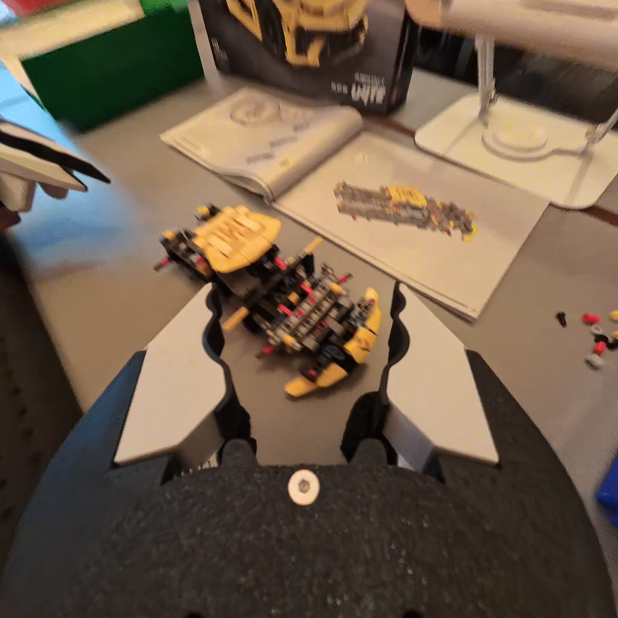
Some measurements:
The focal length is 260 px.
1. What's the straight distance from the open instruction booklet at pixel [401, 240] over to point [474, 31]?
A) 8.2 centimeters
B) 19.9 centimeters
C) 31.1 centimeters
D) 12.8 centimeters
B
2. From where this photo was taken, how far away is the green bin at pixel [110, 70]?
A) 42.6 centimeters
B) 73.8 centimeters
A
3. I want to know how far the green bin at pixel [110, 70] is from the half-built model at pixel [267, 294].
A) 159.7 centimeters
B) 91.0 centimeters
C) 51.9 centimeters
D) 29.6 centimeters
C
4. Give the depth of the open instruction booklet at pixel [401, 240] relative to the camera.
A) 15.4 centimeters
B) 28.2 centimeters
B
